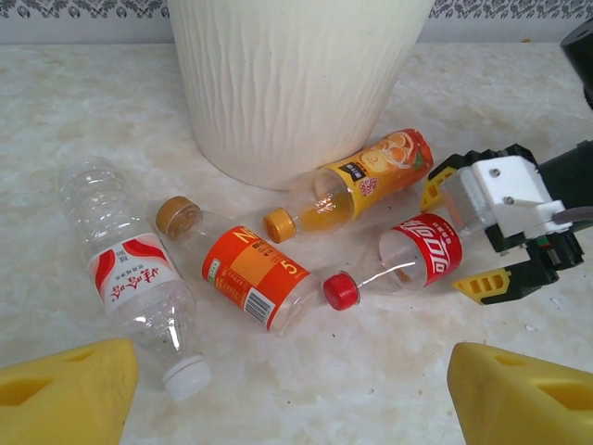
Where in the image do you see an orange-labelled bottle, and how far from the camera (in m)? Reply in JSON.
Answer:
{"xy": [250, 278], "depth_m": 0.285}

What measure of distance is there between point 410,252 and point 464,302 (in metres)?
0.098

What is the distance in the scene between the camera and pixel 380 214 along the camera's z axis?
1.348 feet

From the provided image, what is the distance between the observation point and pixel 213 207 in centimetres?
38.8

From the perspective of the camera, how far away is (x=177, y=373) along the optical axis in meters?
0.250

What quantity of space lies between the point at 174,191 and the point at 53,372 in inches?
13.30

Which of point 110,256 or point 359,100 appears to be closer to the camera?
point 110,256

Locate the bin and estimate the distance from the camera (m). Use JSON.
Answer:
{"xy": [296, 93], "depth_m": 0.299}

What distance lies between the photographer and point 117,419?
85mm

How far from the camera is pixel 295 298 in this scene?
0.915 feet

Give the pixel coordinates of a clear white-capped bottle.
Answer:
(130, 278)

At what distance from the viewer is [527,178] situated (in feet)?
0.774

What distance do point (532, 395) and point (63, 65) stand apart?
605 millimetres

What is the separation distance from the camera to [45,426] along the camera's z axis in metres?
0.062

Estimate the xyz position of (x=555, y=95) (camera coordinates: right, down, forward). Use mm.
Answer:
(445, -217, 604)

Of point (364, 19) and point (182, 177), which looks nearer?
point (364, 19)

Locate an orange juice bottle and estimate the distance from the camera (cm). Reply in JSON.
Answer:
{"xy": [366, 181], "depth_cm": 36.0}

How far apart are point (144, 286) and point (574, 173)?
31.4 centimetres

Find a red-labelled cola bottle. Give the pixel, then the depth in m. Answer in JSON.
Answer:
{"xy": [417, 255], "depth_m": 0.313}

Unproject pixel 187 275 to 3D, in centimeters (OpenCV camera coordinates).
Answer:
(-9.6, 4.7, 34.0)

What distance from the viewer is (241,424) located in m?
0.277

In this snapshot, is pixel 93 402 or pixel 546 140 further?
pixel 546 140
